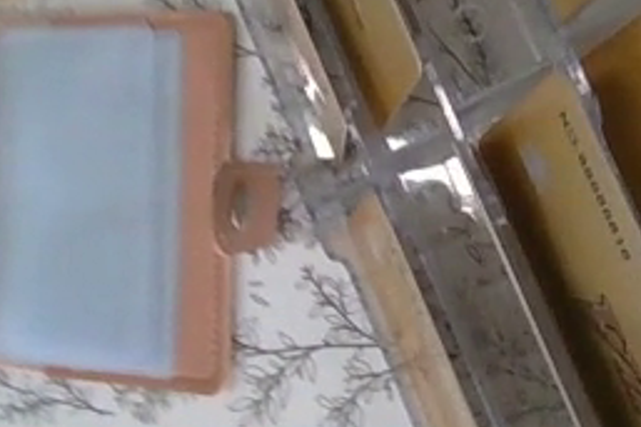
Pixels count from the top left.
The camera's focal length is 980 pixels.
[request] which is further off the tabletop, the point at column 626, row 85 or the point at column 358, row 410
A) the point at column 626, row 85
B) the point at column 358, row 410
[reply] A
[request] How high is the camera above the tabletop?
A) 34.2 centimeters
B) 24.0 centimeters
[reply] B
